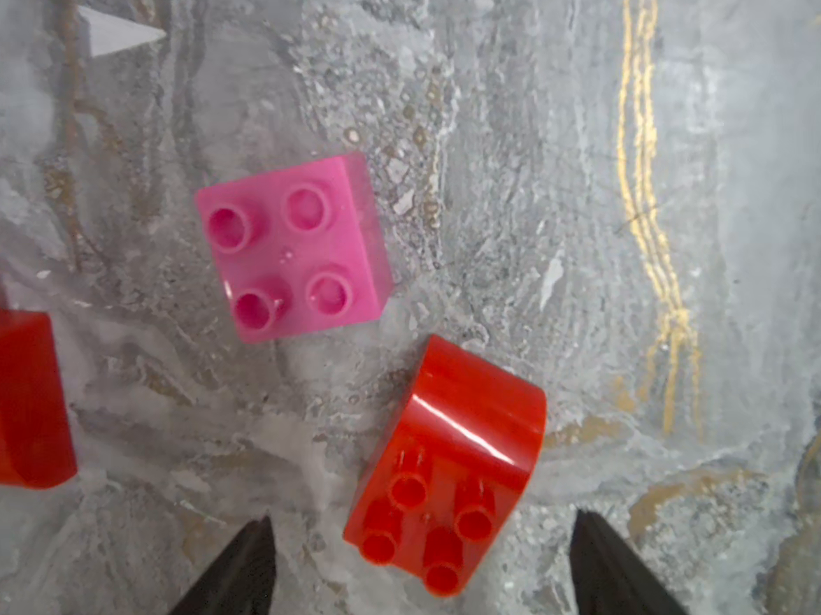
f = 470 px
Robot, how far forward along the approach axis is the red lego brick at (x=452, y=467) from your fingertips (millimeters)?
9 mm.
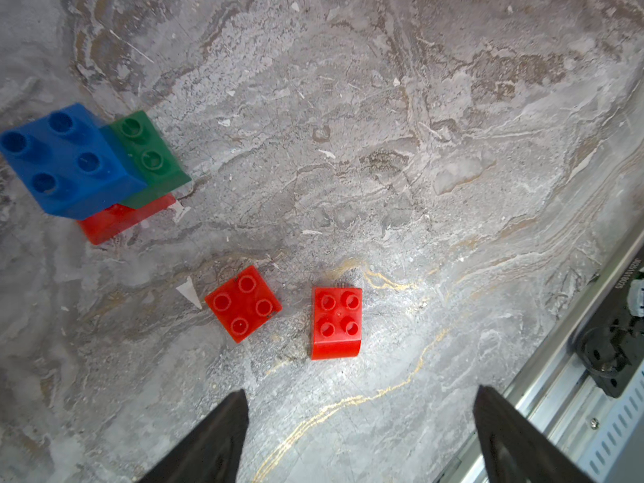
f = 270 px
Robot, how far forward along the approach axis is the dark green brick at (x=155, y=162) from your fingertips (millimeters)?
74 mm.
